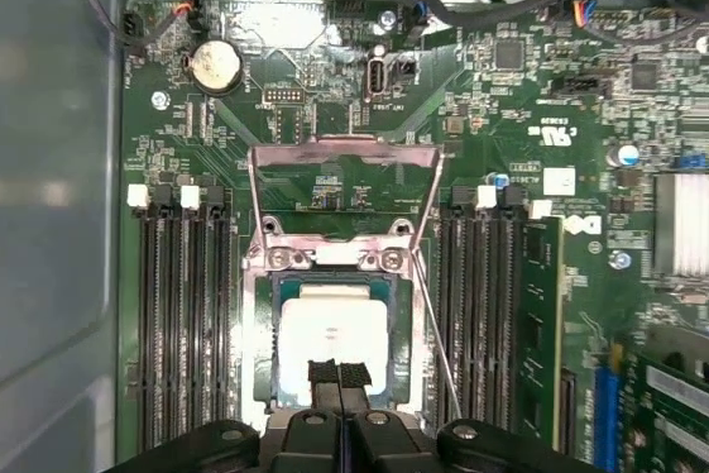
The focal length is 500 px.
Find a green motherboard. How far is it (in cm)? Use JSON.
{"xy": [359, 153], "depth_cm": 15.7}
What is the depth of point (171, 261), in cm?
20.8
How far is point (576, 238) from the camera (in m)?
0.21
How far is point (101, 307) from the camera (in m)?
0.20
